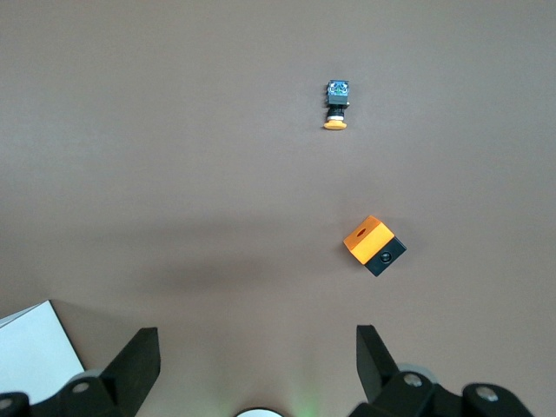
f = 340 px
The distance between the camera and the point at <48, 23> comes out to 58.0 centimeters.
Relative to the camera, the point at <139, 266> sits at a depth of 64.8 centimeters.
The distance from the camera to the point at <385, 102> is 59.1 centimeters.
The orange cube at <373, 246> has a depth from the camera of 55.9 centimeters.
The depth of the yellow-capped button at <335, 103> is 56.7 centimeters.
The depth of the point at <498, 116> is 59.2 centimeters.
